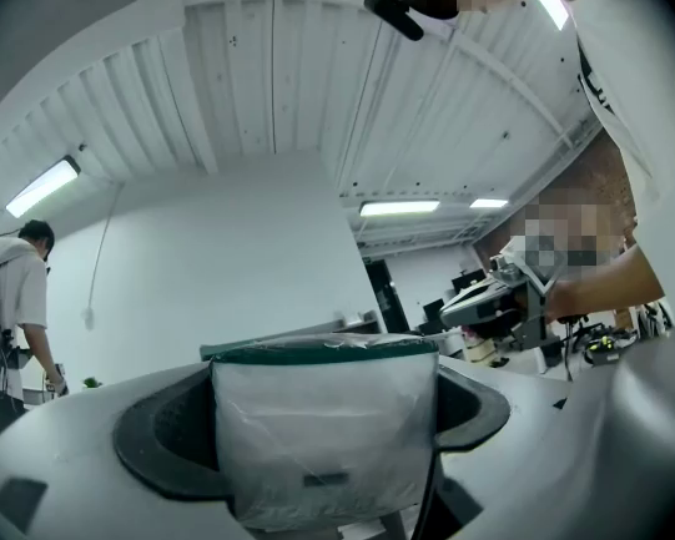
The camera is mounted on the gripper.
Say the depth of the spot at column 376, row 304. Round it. 117 cm
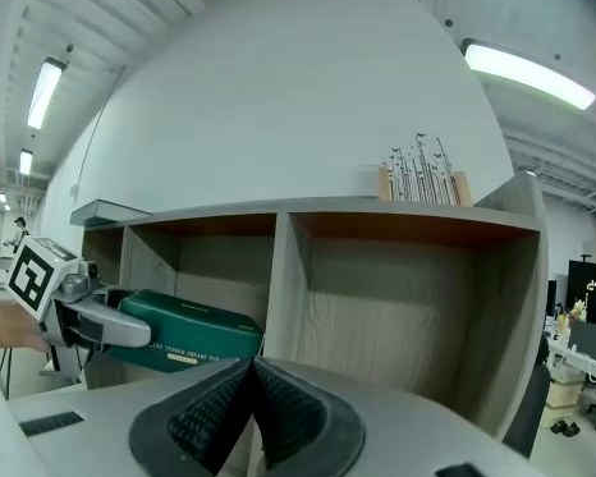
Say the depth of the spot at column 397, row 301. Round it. 27 cm
